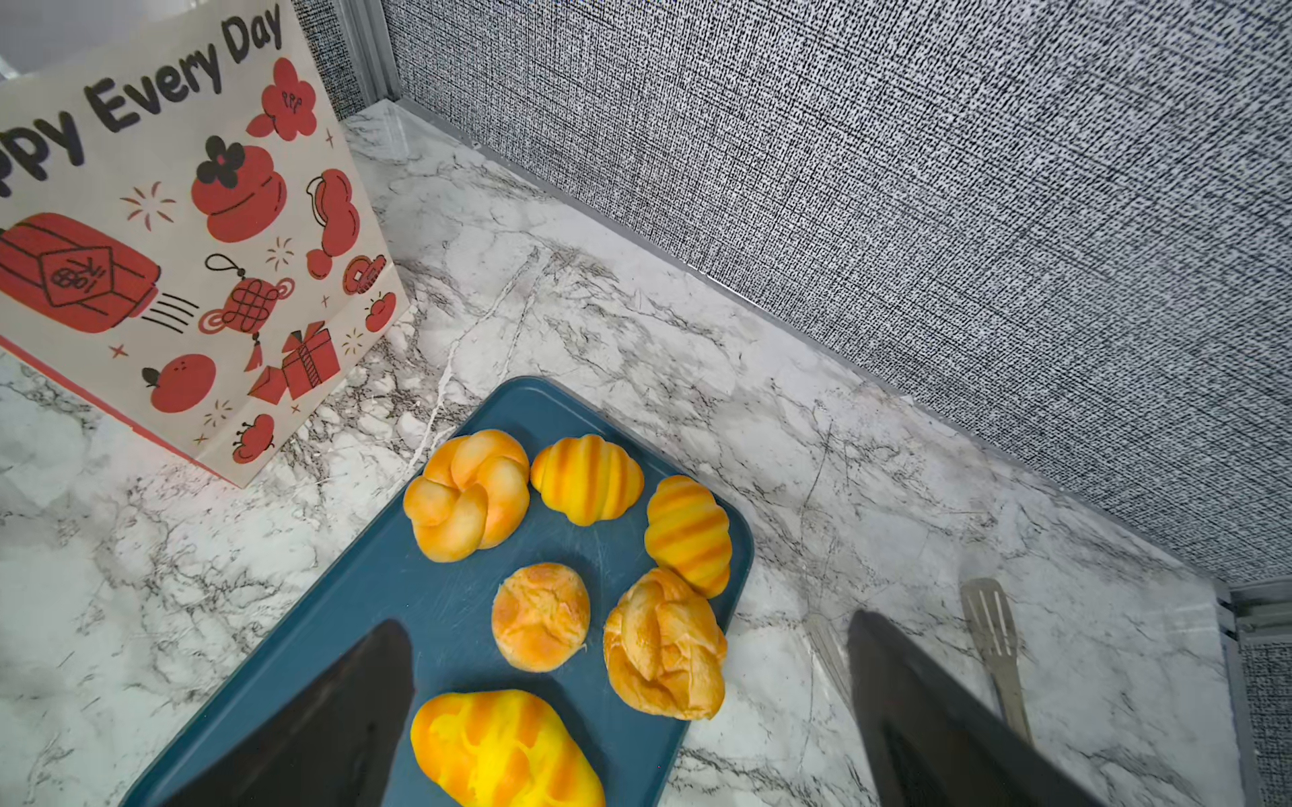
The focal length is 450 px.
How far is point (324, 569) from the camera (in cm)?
34.1
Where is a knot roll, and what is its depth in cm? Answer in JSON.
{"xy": [467, 495], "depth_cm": 34.4}
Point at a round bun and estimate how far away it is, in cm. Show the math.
Location: (540, 617)
Edges: (492, 622), (590, 613)
Span in pixels = sqrt((590 - 492)^2 + (622 - 613)^2) = 98 px
Real span: about 6.7 cm
Depth = focal length * real span / span in pixels = 450 * 6.7 / 98 = 30.8 cm
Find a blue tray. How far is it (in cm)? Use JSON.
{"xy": [433, 602], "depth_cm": 33.4}
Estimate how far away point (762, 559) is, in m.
0.393
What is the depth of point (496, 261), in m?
0.520
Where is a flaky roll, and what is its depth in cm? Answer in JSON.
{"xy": [663, 646], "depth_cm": 30.6}
